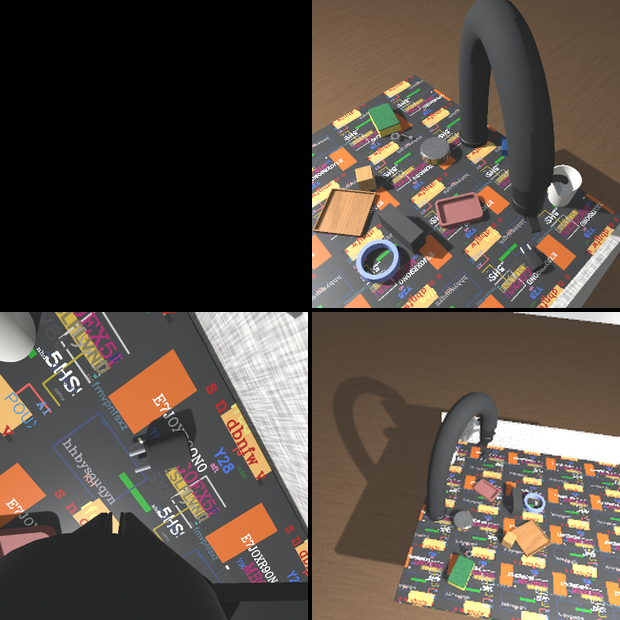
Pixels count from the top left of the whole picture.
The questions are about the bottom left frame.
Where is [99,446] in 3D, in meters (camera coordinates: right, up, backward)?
(-0.060, 0.022, -0.225)

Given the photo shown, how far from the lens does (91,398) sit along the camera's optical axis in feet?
0.70

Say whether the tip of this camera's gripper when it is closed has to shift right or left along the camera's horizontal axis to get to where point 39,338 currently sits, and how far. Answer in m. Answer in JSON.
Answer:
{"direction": "left", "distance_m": 0.091}

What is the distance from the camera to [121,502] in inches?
9.59

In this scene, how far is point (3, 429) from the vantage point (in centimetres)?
20.9

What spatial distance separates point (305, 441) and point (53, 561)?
21.7 cm

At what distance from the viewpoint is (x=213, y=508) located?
10.20 inches

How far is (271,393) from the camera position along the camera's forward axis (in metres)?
0.19

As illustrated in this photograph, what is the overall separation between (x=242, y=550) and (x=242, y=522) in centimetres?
4.0

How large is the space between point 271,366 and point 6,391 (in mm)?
244

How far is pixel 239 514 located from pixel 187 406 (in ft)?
0.48

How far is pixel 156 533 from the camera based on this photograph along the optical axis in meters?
0.26

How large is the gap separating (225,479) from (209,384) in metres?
0.11

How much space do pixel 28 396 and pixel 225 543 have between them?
288 mm

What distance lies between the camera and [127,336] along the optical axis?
203 mm

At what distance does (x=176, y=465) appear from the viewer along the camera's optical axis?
220 millimetres

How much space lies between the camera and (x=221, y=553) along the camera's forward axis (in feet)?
0.91

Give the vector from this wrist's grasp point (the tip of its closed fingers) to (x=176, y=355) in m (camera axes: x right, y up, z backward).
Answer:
(0.042, 0.141, -0.103)

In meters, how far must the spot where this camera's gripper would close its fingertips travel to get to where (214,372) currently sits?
0.19

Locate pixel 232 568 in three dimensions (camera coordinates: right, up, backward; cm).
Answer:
(10.4, -13.7, -28.4)

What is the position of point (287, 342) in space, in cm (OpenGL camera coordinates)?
(8.7, 8.2, -14.3)
